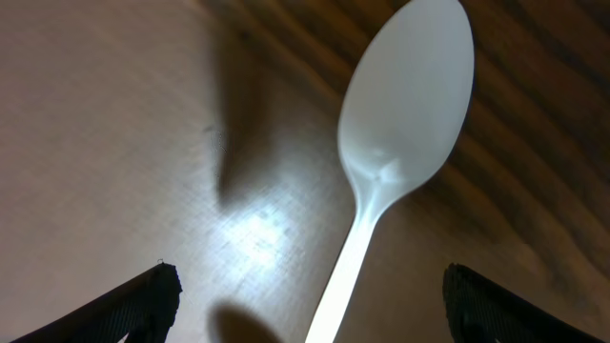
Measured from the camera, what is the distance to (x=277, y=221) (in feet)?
0.386

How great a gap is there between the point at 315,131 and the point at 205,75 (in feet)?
0.130

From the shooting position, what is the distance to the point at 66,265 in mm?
133

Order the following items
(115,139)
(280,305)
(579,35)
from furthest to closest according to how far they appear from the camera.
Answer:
(280,305) → (115,139) → (579,35)

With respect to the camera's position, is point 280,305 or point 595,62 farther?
point 280,305

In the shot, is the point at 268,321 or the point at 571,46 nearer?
the point at 571,46

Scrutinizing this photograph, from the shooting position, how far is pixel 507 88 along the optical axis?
0.310 feet

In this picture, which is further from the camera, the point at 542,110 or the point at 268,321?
the point at 268,321

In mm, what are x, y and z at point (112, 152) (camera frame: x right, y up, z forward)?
(-71, 7, 112)

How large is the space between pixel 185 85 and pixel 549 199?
5.13 inches

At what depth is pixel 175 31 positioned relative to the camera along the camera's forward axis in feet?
0.311

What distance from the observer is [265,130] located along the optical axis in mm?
105

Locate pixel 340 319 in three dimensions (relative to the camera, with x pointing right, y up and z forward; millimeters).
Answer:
(14, -63, 133)

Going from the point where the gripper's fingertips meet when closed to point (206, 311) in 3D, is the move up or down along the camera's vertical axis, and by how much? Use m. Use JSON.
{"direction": "down", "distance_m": 0.028}

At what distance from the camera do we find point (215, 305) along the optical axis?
13.6cm

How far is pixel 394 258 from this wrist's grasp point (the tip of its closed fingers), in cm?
4.3

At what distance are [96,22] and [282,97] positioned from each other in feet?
0.204

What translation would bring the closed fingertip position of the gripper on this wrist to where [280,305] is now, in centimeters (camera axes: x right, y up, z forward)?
(-1.1, -2.4, 3.8)

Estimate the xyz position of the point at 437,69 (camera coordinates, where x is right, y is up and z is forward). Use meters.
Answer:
(0.040, 0.032, 0.094)

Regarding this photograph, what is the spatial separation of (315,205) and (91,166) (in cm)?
8.4

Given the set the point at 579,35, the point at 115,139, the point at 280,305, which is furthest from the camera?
the point at 280,305

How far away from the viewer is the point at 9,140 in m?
0.112

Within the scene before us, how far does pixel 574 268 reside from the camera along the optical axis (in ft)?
0.382

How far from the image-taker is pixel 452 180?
0.107m

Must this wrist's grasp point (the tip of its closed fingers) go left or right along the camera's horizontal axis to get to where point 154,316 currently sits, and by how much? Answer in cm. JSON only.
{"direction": "left", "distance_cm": 4.0}

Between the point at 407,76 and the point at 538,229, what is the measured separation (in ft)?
0.245

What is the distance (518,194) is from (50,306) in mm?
205
